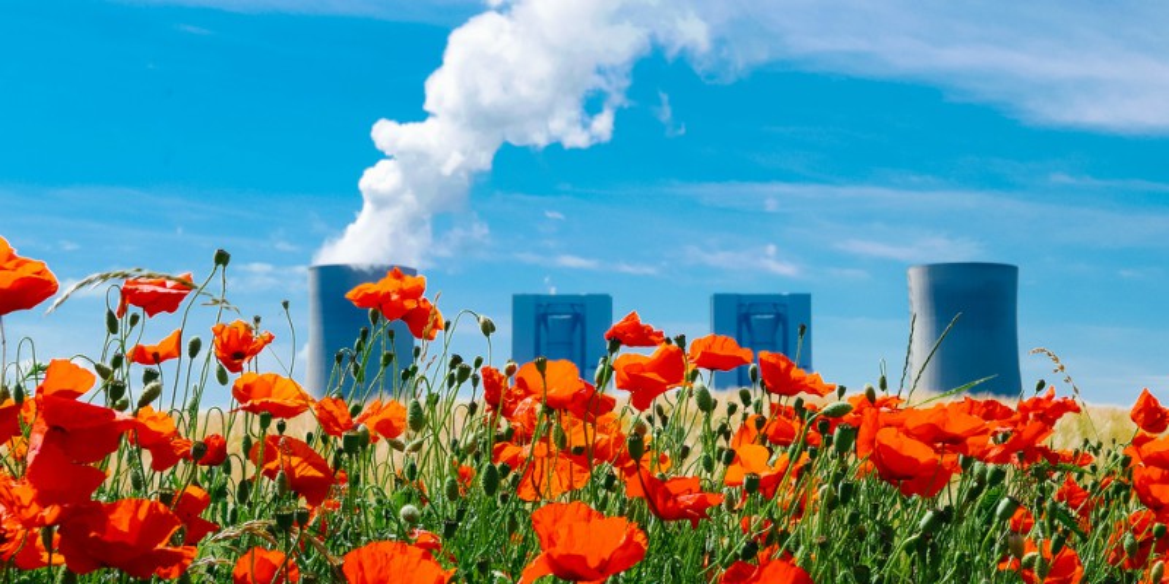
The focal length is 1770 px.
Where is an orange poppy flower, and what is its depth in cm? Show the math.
Pixel: (672, 497)
Endpoints: (626, 483), (721, 502)
Size in the image = sqrt((721 - 626)**2 + (502 - 483)**2) = 97 px
Physical size ~ 7.2 cm
Depth = focal length * physical size / size in the image = 1770 * 7.2 / 97 = 131.4 cm
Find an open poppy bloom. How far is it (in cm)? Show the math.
Pixel: (271, 394)
Endpoints: (231, 387), (311, 403)
Size in the image = sqrt((311 - 231)**2 + (403 - 387)**2) = 82 px
Physical size ~ 6.3 cm
Depth = focal length * physical size / size in the image = 1770 * 6.3 / 82 = 136.0 cm
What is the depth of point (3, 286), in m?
1.30
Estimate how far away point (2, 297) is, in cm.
130.3
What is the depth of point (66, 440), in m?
1.28
